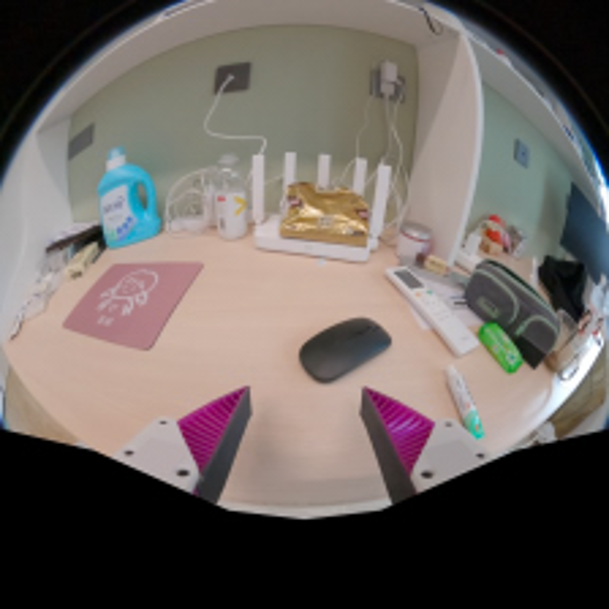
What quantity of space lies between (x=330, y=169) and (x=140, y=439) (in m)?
0.605

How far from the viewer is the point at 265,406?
0.211 metres

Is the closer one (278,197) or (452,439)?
(452,439)

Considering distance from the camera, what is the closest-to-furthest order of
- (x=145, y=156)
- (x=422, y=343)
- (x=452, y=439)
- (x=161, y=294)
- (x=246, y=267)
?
(x=452, y=439) < (x=422, y=343) < (x=161, y=294) < (x=246, y=267) < (x=145, y=156)

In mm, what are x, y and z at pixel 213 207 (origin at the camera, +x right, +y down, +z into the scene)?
(-213, -223, 493)

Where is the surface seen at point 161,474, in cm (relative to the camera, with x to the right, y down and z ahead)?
(-5.2, 6.2, 5.5)

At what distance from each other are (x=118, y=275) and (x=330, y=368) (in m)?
0.451

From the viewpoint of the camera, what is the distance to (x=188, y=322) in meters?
0.292

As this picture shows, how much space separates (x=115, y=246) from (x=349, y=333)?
62.6 centimetres

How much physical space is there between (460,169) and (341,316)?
35.7cm

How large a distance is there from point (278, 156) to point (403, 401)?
0.558m

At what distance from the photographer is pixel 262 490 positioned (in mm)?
145

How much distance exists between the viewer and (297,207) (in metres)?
0.402

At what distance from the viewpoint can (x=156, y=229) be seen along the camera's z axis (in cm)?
51.6

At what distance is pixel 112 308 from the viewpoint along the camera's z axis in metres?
0.298

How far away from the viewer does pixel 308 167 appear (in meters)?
0.512

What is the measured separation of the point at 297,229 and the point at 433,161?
347 millimetres

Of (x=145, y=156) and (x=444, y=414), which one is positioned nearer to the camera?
(x=444, y=414)

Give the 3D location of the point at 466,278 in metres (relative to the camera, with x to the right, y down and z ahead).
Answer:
(0.314, -0.049, 0.383)

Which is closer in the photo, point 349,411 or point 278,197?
point 349,411

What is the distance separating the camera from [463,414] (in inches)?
7.31

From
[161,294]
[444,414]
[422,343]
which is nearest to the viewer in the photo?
[444,414]

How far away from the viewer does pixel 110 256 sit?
44.2 centimetres
